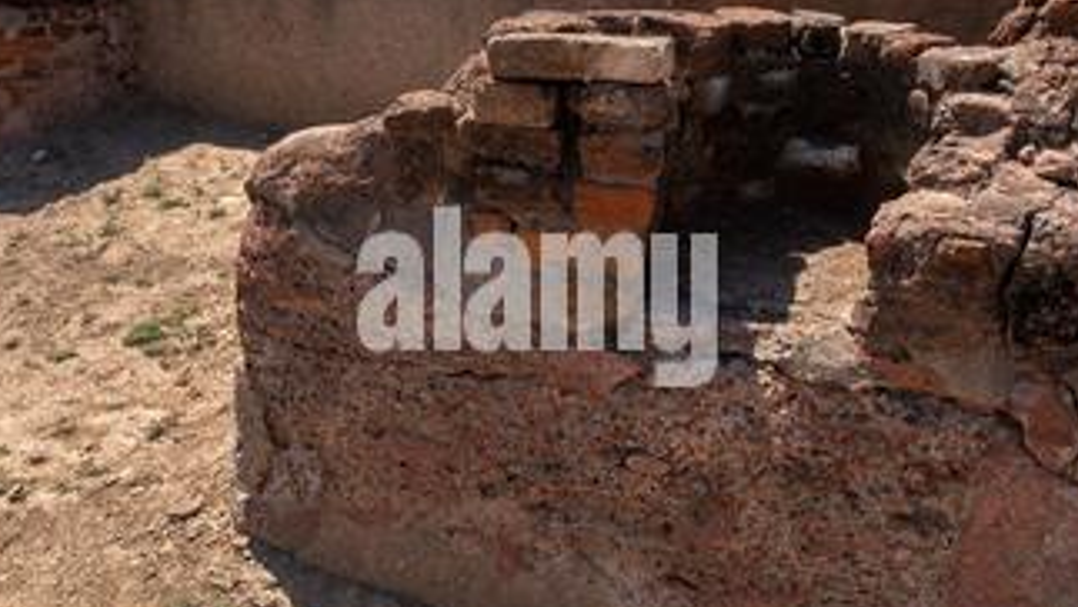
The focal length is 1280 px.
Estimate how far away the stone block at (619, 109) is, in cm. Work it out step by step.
Endpoints: (577, 106), (672, 108)
Real size ≈ 19.5 cm
Size in pixels = √((672 − 577)² + (108 − 106)²) = 95 px
Depth = focal length × real size ÷ size in pixels = 1280 × 19.5 ÷ 95 = 262.7 cm
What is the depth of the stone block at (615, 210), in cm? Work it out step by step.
Endpoints: (573, 205), (656, 212)
Real size ≈ 17.8 cm
Size in pixels = √((656 − 573)² + (212 − 205)²) = 83 px
Depth = focal length × real size ÷ size in pixels = 1280 × 17.8 ÷ 83 = 274.5 cm
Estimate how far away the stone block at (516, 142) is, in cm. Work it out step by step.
Endpoints: (461, 142), (562, 151)
Real size ≈ 21.8 cm
Size in pixels = √((562 − 461)² + (151 − 142)²) = 101 px
Depth = focal length × real size ÷ size in pixels = 1280 × 21.8 ÷ 101 = 276.3 cm
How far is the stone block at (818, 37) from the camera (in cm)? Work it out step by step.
Endpoints: (790, 34), (843, 34)
Real size ≈ 13.7 cm
Size in pixels = 843 − 790 = 53 px
Depth = focal length × real size ÷ size in pixels = 1280 × 13.7 ÷ 53 = 330.9 cm
